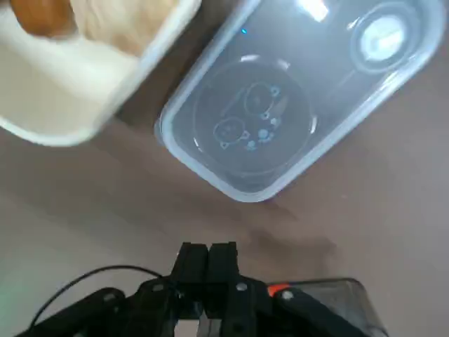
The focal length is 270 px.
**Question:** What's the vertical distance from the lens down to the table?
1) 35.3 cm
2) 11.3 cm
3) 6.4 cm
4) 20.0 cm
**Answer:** 4

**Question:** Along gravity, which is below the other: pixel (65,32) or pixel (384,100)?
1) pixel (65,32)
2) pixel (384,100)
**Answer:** 2

